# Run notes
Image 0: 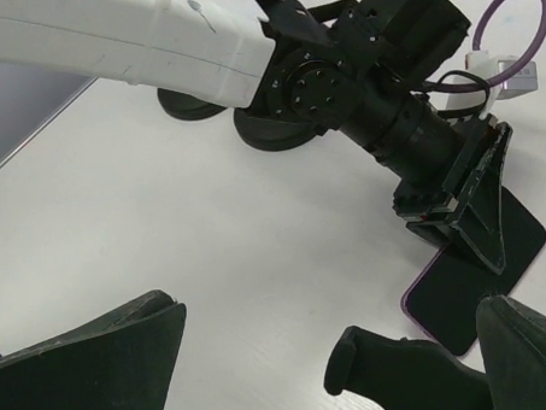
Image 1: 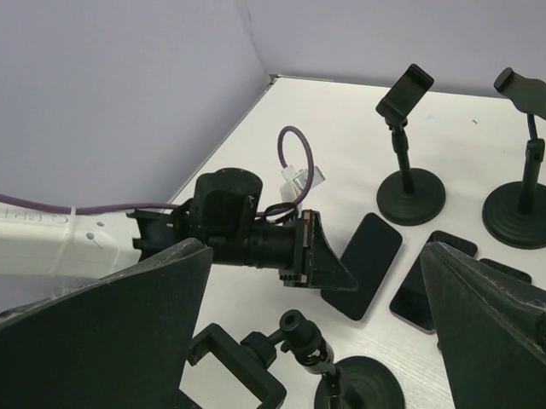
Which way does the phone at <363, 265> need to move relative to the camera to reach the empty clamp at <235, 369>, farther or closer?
closer
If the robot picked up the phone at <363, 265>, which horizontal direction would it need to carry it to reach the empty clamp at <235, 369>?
left
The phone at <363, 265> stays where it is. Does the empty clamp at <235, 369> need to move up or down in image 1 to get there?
up
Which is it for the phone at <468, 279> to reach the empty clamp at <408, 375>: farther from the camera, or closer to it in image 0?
closer
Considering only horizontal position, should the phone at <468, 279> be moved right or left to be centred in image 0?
left
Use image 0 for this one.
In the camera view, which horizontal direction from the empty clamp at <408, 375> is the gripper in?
left
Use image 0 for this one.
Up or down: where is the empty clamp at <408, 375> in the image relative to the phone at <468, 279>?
down
